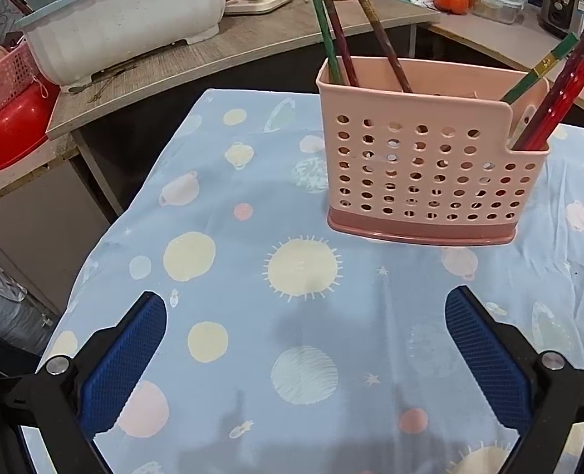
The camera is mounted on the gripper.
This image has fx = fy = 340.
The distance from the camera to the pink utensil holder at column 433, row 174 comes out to 0.244 meters.
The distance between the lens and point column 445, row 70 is 0.233 meters.
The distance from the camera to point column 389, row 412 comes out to 0.214 meters.
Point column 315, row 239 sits 0.320 meters from the camera.
